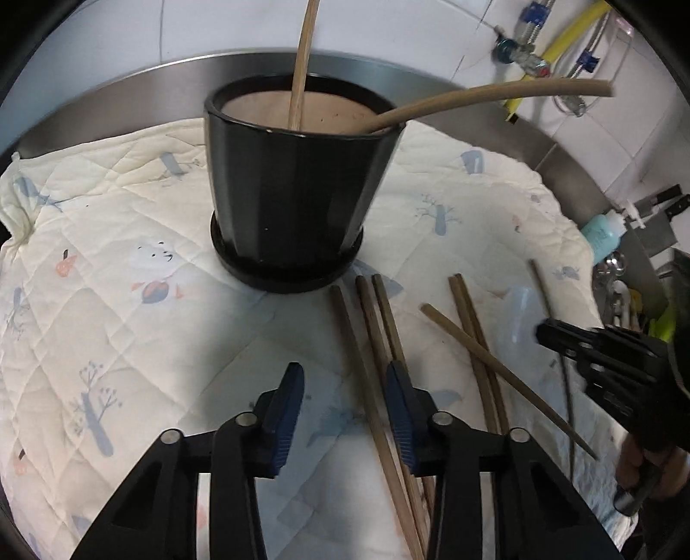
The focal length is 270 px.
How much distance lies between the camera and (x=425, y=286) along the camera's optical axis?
0.668 ft

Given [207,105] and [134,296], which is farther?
[134,296]

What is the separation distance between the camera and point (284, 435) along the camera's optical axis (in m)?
0.08

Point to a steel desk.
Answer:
(129, 99)

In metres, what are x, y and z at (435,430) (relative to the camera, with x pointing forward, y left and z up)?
(0.073, -0.028, -0.041)

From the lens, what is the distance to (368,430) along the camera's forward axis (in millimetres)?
143

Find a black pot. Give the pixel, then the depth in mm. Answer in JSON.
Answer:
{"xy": [293, 185], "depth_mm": 101}

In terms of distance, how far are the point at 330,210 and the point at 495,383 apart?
0.17 metres

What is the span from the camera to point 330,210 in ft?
0.40

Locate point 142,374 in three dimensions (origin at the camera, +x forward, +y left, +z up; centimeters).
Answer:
(12.2, 12.3, -4.6)

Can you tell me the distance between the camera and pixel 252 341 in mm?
152

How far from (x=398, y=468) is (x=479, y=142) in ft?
1.39

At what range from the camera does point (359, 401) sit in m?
0.15

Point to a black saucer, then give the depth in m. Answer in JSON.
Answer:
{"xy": [284, 275], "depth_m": 0.163}

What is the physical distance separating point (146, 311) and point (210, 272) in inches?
2.10

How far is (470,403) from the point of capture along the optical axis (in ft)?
0.54

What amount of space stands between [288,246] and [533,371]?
0.740ft

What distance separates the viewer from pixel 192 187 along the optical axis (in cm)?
19.5

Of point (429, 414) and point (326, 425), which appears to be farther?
point (326, 425)

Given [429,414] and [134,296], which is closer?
[429,414]
